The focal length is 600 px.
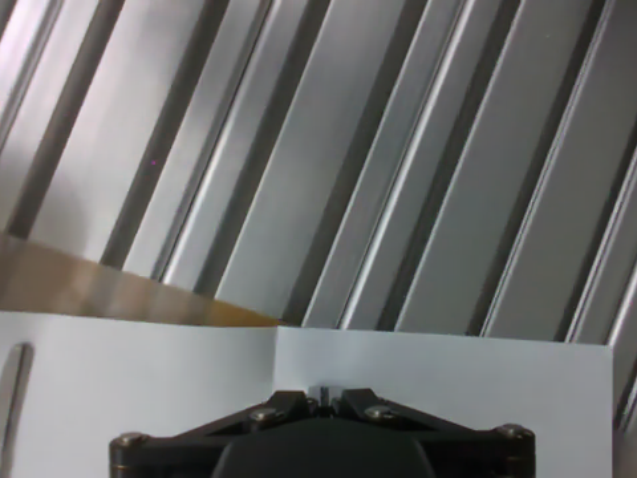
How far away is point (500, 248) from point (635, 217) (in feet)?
0.22

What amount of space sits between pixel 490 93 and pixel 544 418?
150mm

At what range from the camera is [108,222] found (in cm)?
25.8

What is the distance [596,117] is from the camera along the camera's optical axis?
0.28m

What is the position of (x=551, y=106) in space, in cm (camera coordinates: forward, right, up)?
(27.3, 10.7, 6.1)

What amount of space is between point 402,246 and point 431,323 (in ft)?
0.12

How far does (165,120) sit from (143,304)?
79 millimetres

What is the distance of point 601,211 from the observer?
0.903 feet

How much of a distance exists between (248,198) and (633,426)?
0.21 meters

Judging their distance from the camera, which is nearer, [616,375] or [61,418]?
[61,418]

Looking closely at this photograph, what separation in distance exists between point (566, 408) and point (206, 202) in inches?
7.36

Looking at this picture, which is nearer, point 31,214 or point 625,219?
point 31,214

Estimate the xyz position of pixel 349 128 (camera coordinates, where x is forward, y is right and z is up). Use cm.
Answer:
(26.6, 1.4, 4.9)

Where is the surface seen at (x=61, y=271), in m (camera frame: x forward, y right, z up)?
(0.255, -0.107, -0.014)

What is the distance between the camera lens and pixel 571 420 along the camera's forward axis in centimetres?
27.3

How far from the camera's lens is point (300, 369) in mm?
263

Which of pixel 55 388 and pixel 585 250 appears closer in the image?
pixel 55 388

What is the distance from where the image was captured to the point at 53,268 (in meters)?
0.26

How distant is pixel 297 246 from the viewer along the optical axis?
26.4 cm

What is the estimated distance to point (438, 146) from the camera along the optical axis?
0.27 metres

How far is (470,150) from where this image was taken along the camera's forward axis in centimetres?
27.0
